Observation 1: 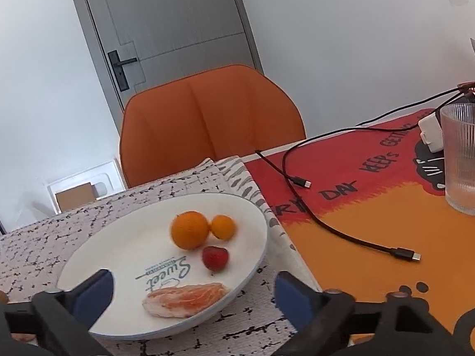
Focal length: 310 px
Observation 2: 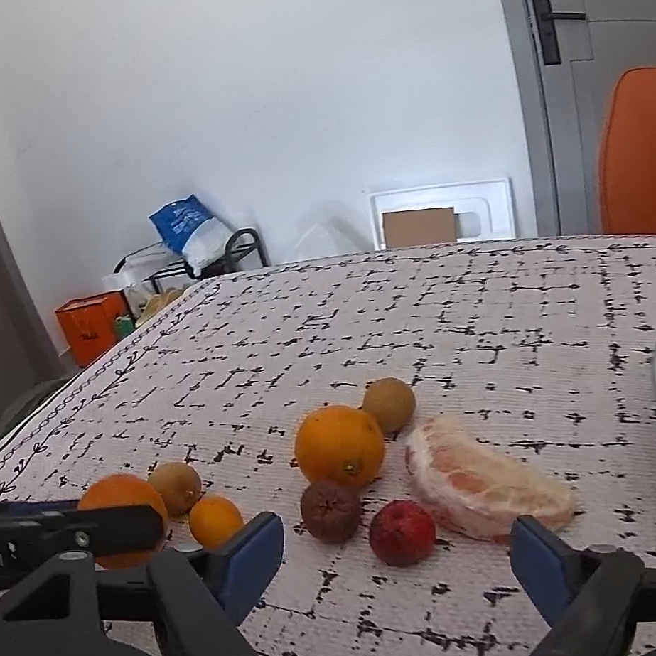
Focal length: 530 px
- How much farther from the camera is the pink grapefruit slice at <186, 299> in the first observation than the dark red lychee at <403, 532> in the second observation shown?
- 3.6cm
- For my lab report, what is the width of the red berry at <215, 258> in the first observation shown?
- 2.4cm
